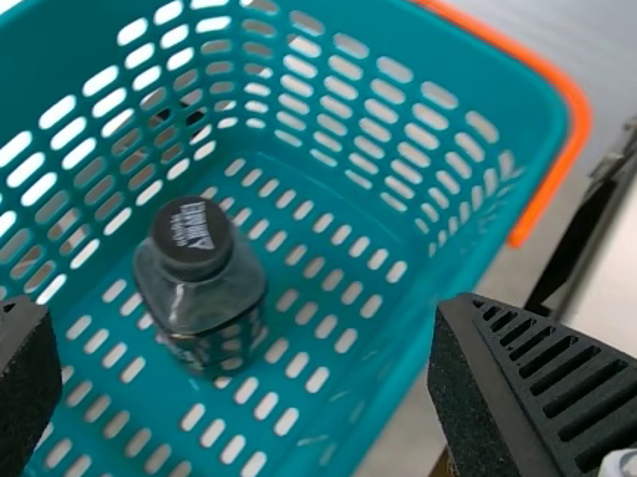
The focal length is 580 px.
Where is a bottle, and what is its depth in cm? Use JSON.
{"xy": [199, 273], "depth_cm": 27.2}
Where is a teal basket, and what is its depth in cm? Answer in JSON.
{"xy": [213, 59], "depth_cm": 41.6}
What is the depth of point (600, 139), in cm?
65.9
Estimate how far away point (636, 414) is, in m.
0.08
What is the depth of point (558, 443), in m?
0.08
